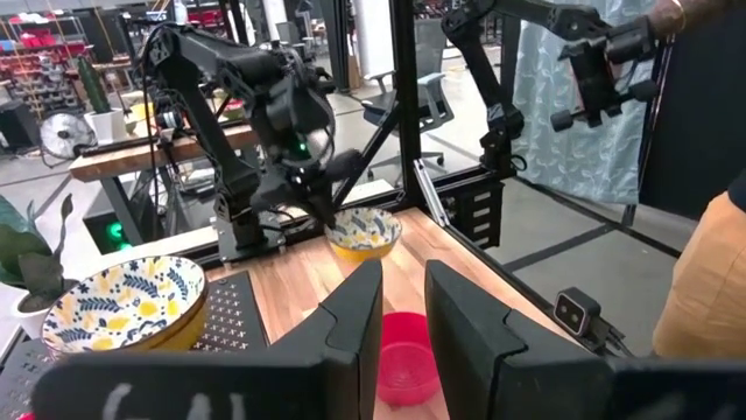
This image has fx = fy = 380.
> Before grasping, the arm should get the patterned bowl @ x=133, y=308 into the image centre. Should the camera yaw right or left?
left
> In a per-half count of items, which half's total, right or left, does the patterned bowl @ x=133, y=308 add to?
left
